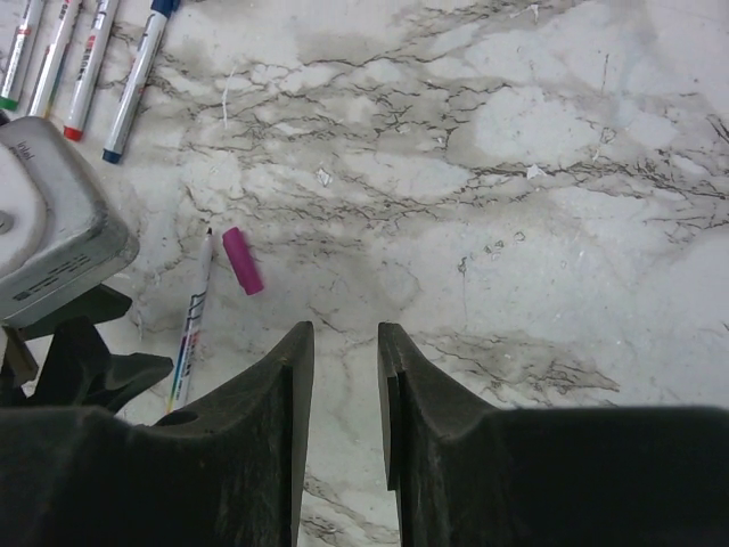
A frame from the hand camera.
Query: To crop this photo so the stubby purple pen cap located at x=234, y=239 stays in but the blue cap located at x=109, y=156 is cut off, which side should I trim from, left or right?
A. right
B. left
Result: B
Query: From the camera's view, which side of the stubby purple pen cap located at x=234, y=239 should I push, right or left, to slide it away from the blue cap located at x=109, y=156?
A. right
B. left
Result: B
